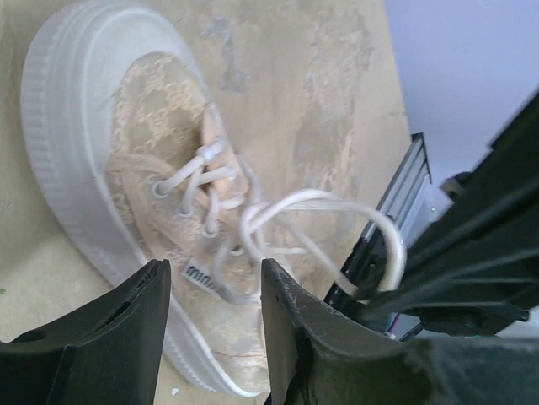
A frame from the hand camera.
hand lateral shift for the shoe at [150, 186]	left 3.1cm
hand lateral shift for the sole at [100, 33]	left 4.7cm
